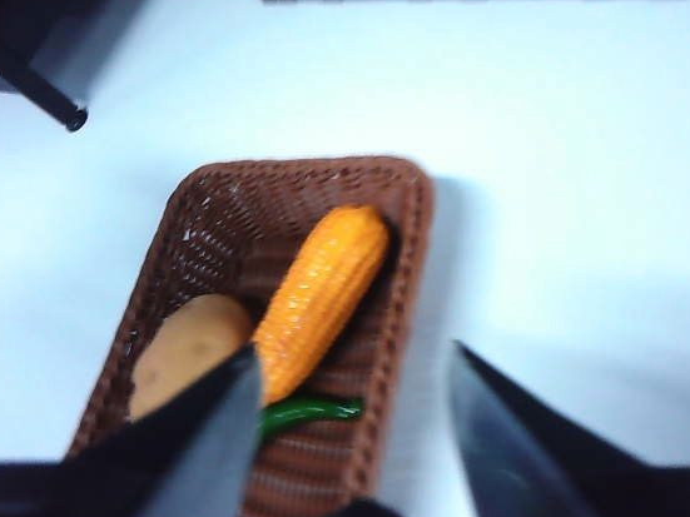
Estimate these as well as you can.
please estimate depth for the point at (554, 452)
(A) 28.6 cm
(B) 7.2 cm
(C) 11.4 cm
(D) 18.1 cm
(B)
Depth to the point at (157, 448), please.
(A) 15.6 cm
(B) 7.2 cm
(B)
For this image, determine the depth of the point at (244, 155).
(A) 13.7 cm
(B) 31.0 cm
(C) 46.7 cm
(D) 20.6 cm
(C)
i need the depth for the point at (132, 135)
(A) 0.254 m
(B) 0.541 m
(B)
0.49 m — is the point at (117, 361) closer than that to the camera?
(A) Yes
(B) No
(A)
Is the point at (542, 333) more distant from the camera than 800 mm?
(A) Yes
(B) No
(B)
